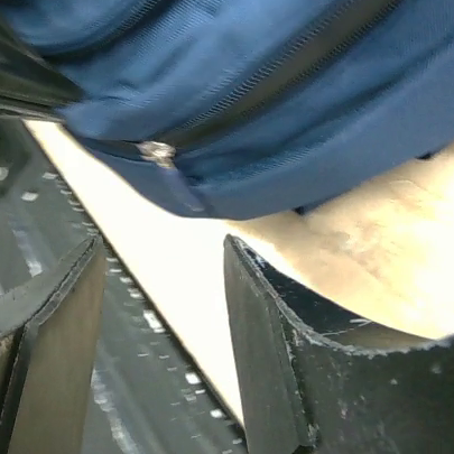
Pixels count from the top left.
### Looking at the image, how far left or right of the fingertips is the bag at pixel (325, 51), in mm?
53 mm to the right to line up with the bag at pixel (325, 51).

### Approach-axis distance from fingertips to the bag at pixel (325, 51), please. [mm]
The bag at pixel (325, 51): 45 mm.

